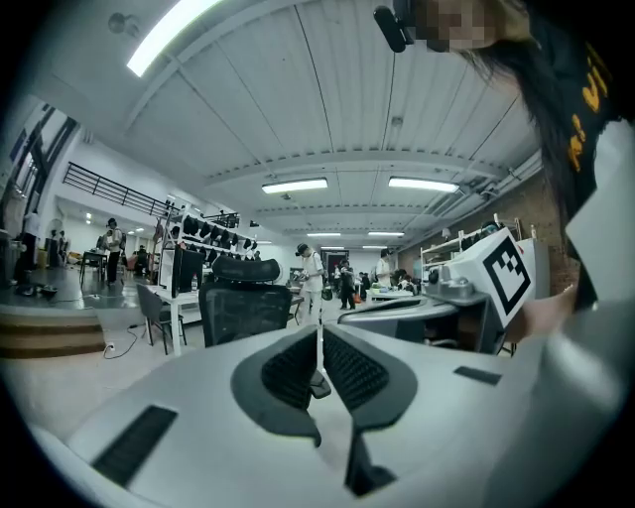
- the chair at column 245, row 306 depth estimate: 0.8 metres
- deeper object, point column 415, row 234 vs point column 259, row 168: point column 415, row 234
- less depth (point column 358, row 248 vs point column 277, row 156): point column 277, row 156
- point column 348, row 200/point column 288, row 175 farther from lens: point column 348, row 200
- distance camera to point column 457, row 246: 2.7 metres
